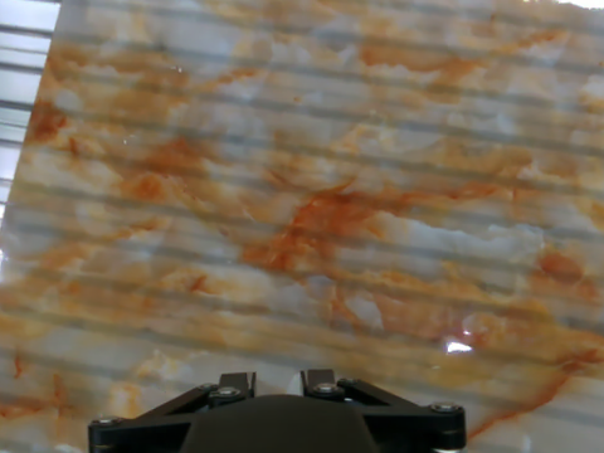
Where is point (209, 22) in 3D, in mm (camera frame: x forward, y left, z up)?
(580, 94, 208)

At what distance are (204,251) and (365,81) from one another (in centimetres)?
22.9

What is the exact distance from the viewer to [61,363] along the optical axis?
0.53 meters

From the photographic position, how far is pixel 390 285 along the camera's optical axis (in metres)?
0.53

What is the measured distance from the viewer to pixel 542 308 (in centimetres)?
52.4

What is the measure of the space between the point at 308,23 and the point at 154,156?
20.5 centimetres

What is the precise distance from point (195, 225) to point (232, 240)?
0.04 metres

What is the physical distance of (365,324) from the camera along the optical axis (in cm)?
52.5

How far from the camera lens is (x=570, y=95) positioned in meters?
0.56

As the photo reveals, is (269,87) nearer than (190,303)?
No

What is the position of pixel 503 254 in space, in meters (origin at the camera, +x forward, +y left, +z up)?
(0.532, -0.186, -0.026)

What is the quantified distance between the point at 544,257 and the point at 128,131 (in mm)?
414

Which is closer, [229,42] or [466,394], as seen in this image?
[466,394]

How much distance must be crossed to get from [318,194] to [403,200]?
8.0 cm

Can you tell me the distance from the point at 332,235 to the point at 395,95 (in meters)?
0.15

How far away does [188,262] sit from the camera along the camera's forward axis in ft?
1.77

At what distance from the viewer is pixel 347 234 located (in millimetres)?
539

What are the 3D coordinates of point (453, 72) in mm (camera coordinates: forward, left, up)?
(563, -147, 150)

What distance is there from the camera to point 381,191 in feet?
1.79

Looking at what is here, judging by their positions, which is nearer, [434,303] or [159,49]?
[434,303]

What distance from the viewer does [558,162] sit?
0.55m
